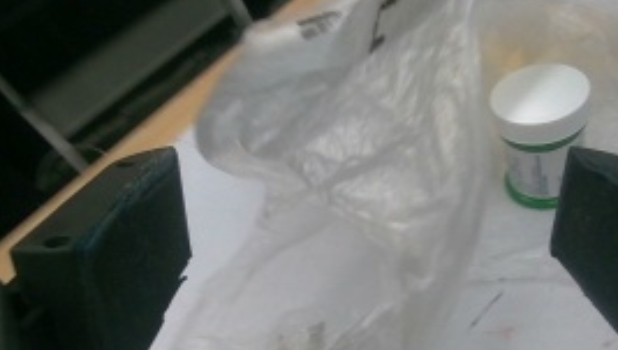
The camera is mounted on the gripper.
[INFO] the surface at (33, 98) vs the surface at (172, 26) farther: The surface at (172, 26)
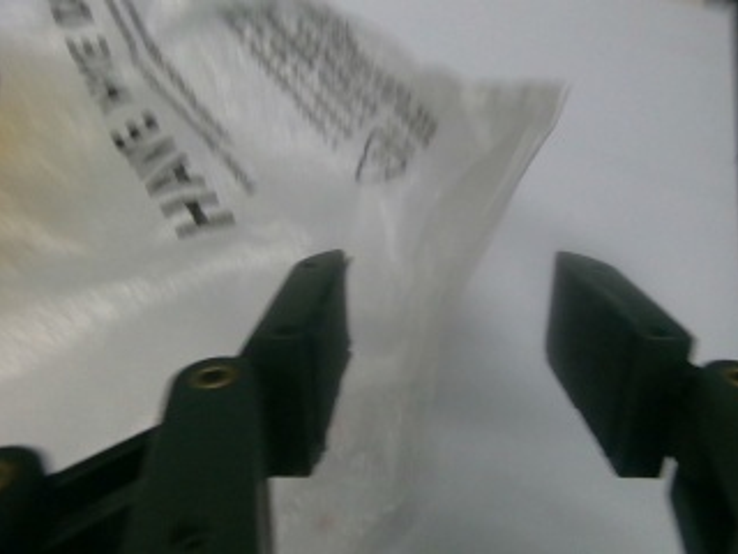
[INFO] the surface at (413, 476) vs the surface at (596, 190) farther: The surface at (596, 190)
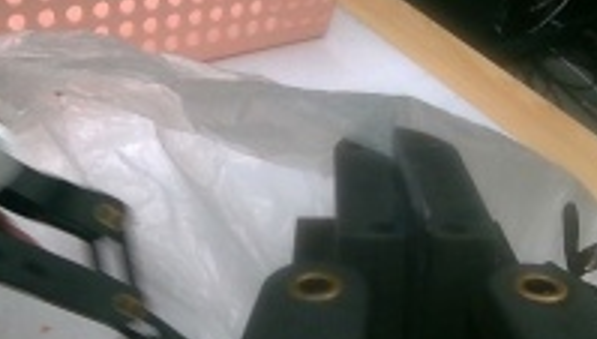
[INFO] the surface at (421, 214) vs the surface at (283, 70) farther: The surface at (283, 70)
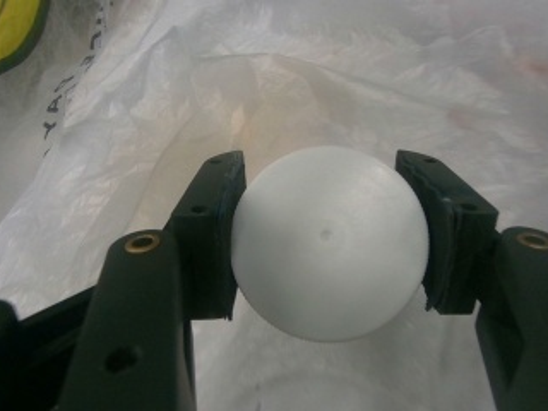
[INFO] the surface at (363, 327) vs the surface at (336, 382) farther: The surface at (336, 382)
